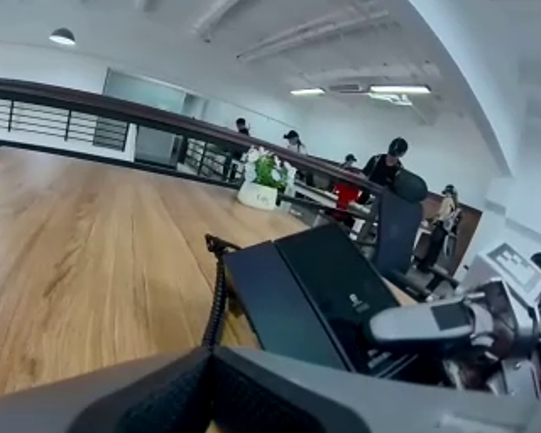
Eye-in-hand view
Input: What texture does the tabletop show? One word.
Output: Woodgrain
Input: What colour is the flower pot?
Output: White
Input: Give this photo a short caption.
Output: Tilted view of a busy workspace
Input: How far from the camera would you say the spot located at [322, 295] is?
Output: around 0.21 metres
